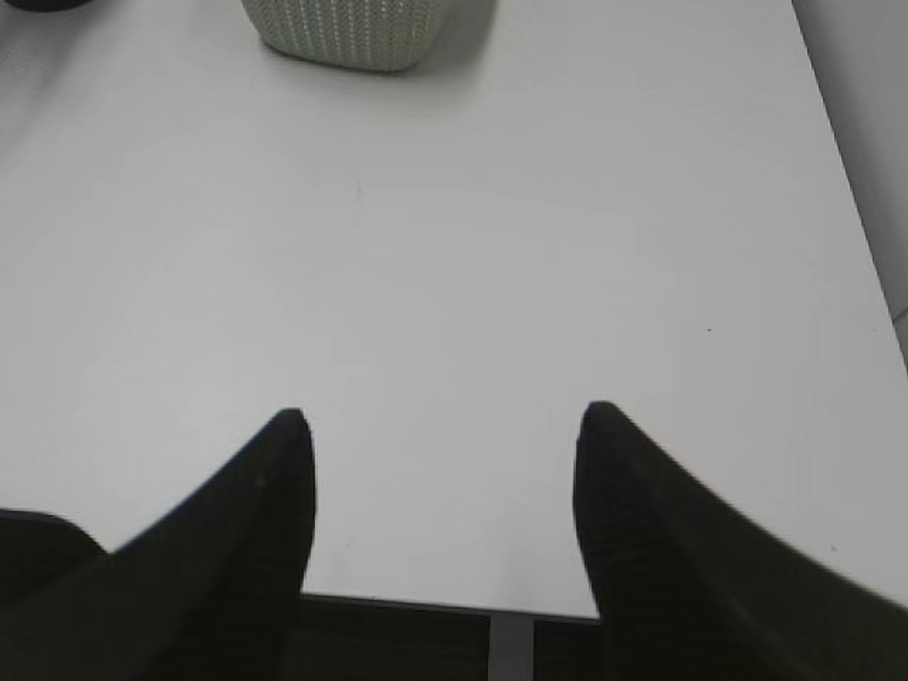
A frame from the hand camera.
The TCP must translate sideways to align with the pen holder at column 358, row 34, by 5.1 centimetres to the left.
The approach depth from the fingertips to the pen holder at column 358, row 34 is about 38.1 centimetres.
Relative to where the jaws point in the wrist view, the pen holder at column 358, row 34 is 5.2 centimetres up.
